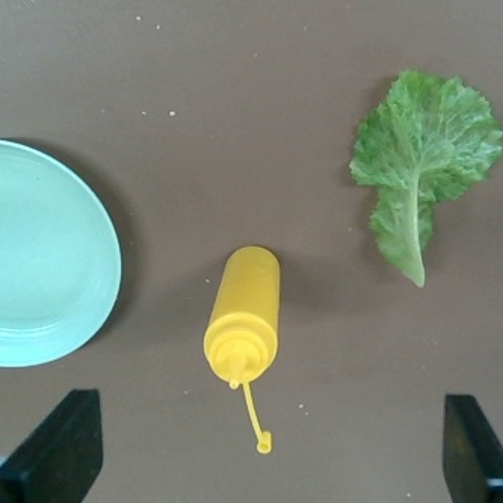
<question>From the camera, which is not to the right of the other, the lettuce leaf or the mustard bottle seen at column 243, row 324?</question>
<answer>the mustard bottle</answer>
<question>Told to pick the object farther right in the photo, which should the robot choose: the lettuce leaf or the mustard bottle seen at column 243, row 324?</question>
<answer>the lettuce leaf</answer>
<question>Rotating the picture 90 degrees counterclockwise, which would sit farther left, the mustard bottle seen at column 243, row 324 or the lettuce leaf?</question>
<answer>the lettuce leaf</answer>
